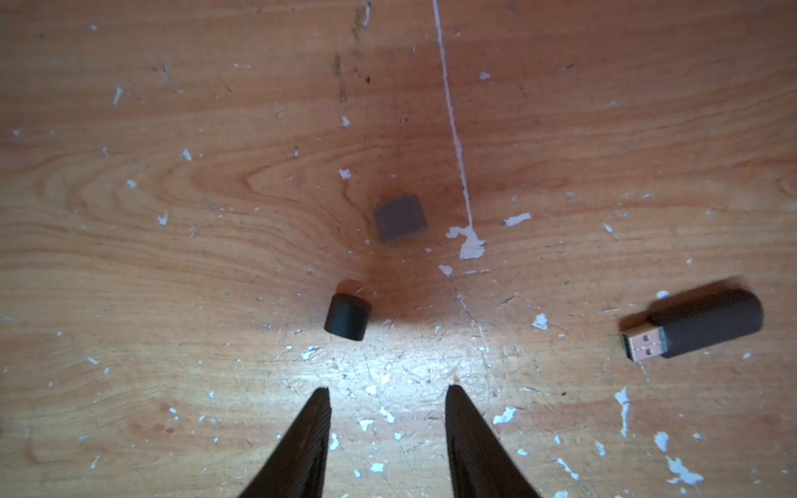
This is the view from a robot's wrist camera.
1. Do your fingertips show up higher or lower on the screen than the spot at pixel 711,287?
Lower
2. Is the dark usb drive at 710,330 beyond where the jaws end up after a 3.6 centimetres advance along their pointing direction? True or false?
False
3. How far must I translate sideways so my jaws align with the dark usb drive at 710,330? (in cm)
right 12.9
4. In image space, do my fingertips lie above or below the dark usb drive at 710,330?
Below
